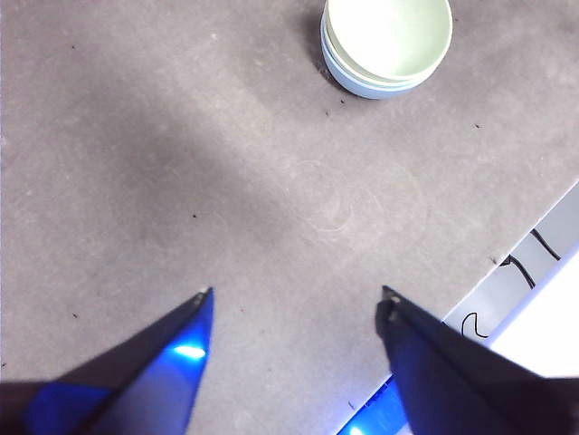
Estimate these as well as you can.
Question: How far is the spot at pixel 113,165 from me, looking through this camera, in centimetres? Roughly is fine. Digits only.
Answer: 44

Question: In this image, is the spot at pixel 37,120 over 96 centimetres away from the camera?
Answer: No.

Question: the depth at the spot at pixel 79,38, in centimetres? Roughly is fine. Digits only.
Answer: 47

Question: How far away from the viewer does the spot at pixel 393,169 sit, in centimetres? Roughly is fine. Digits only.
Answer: 47

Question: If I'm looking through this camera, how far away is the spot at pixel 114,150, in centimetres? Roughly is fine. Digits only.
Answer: 44

